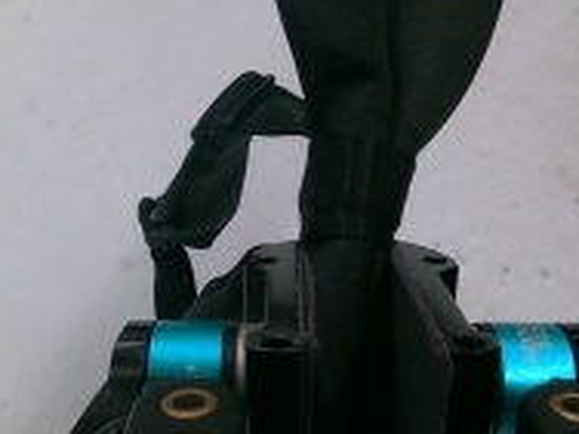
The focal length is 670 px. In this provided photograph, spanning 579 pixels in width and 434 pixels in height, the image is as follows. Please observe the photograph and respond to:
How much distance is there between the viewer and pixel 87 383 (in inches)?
8.03

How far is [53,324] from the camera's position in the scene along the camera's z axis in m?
0.214

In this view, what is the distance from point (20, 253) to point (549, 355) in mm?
196

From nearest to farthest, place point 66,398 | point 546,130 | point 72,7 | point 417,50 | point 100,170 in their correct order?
point 417,50, point 66,398, point 100,170, point 546,130, point 72,7

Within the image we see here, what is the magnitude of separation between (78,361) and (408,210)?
0.127 meters

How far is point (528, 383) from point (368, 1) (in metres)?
0.052

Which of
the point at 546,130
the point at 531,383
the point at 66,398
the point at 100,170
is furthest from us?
the point at 546,130

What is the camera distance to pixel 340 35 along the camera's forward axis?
0.090 meters

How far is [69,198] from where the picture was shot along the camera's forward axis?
9.53 inches

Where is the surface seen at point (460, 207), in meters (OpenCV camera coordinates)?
(0.064, -0.003, 0.252)

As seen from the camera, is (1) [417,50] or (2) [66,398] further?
(2) [66,398]

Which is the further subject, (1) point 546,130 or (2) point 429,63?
(1) point 546,130

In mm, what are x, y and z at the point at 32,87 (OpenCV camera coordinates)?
(-103, -51, 270)

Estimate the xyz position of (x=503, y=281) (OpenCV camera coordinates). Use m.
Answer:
(0.075, 0.023, 0.235)

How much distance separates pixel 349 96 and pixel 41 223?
0.175 metres

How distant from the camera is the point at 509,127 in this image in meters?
0.276

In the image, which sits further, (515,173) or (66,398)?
(515,173)

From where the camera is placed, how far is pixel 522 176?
262 millimetres

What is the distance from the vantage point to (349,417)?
0.086 metres

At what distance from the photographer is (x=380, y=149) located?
0.294 ft

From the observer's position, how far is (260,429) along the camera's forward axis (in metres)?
0.076

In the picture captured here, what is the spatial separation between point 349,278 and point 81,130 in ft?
0.648
